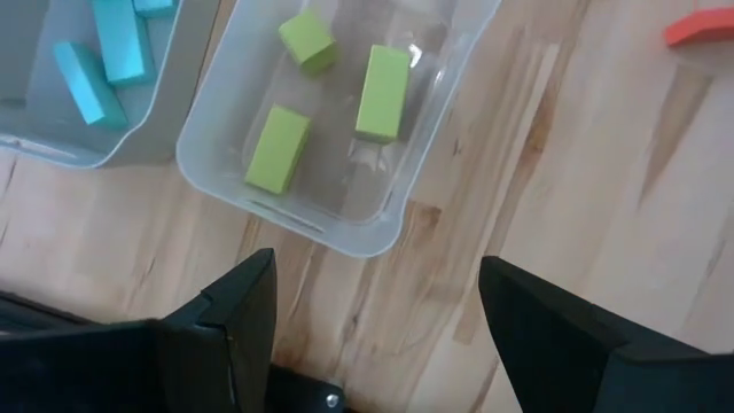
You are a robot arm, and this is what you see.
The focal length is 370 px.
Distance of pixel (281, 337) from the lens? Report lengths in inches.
About 12.0in.
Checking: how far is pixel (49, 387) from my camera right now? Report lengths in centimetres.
About 3.8cm from the camera.
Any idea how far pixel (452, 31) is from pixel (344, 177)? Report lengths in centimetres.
I'd say 14.3cm.
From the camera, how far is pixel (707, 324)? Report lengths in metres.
I'd say 0.308m.
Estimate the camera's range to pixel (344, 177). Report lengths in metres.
Approximately 0.298m.
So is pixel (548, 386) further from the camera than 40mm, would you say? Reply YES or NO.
YES
